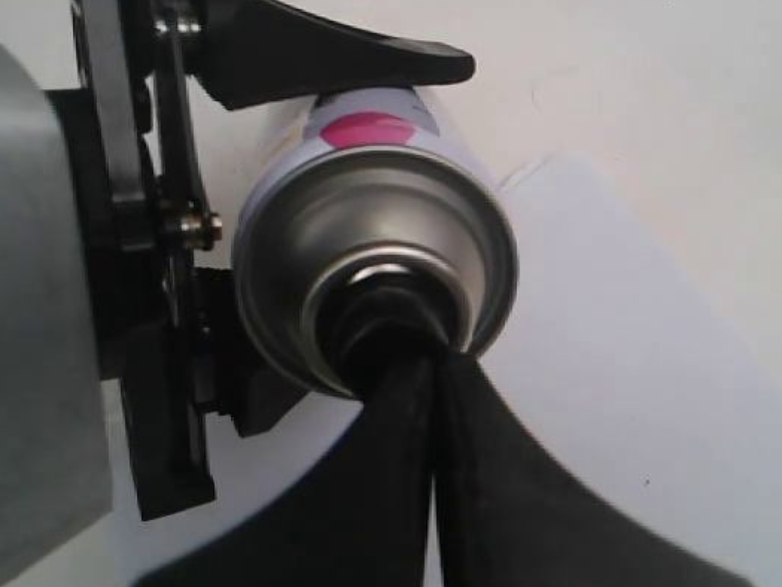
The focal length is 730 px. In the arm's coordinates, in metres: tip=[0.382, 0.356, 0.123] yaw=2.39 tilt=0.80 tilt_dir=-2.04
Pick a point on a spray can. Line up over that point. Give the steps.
Spray can: pixel (380, 239)
Spot straight below the gripper: (533, 504)
Error right in the picture ~ -0.012 m
Error up in the picture ~ 0.041 m
Picture right, in the arm's axes = (cos(yaw), sin(yaw)) = (cos(2.39), sin(2.39)) = (-0.731, 0.683)
Picture up, in the arm's axes = (-sin(yaw), cos(yaw)) = (-0.683, -0.731)
Move = error right * picture right + error up * picture up = -0.012 * (-0.731, 0.683) + 0.041 * (-0.683, -0.731) = (-0.019, -0.038) m
Target = tip + move = (0.382, 0.356) + (-0.019, -0.038) = (0.363, 0.318) m
Distance to move = sqrt((-0.019)**2 + (-0.038)**2) = 0.042 m
Lined up to begin with (within 0.02 m)? 0.042 >= 0.02, so no
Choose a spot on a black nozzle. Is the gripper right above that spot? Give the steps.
Black nozzle: pixel (371, 313)
Spot straight below the gripper: (533, 504)
Error right in the picture ~ -0.012 m
Error up in the picture ~ 0.024 m
Picture right, in the arm's axes = (cos(yaw), sin(yaw)) = (cos(2.39), sin(2.39)) = (-0.731, 0.683)
Picture up, in the arm's axes = (-sin(yaw), cos(yaw)) = (-0.683, -0.731)
Move = error right * picture right + error up * picture up = -0.012 * (-0.731, 0.683) + 0.024 * (-0.683, -0.731) = (-0.008, -0.026) m
Target = tip + move = (0.382, 0.356) + (-0.008, -0.026) = (0.374, 0.330) m
Distance to move = sqrt((-0.008)**2 + (-0.026)**2) = 0.027 m
Lined up (within 0.02 m)? 0.027 >= 0.02, so no
